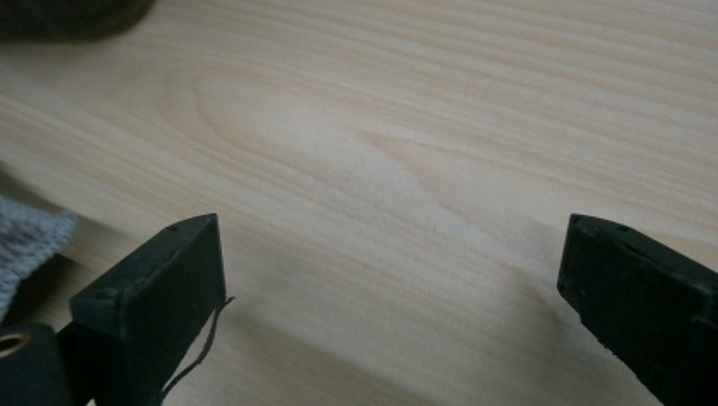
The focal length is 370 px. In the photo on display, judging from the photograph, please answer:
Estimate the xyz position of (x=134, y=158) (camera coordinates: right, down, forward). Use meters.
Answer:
(-0.078, -0.016, 0.128)

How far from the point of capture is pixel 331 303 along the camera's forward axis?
103 mm

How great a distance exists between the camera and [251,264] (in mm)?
109

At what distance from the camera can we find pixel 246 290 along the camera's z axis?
0.11 m

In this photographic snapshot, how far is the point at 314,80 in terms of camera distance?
0.462 ft

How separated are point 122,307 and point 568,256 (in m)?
0.09

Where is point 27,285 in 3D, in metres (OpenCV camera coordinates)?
(-0.098, 0.025, 0.109)

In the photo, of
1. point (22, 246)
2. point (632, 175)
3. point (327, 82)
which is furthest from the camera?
point (327, 82)

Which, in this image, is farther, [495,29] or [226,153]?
[495,29]

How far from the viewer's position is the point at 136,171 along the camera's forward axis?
0.411 ft

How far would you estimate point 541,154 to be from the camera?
121 mm

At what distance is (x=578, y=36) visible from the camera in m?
0.15

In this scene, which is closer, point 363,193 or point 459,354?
point 459,354

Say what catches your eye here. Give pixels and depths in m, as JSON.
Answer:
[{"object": "cloth", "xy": [26, 235], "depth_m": 0.094}]

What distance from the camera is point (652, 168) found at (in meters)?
0.12

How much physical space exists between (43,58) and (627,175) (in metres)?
0.23

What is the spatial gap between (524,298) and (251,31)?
0.14 metres

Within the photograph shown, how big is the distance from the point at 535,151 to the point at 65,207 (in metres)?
0.16
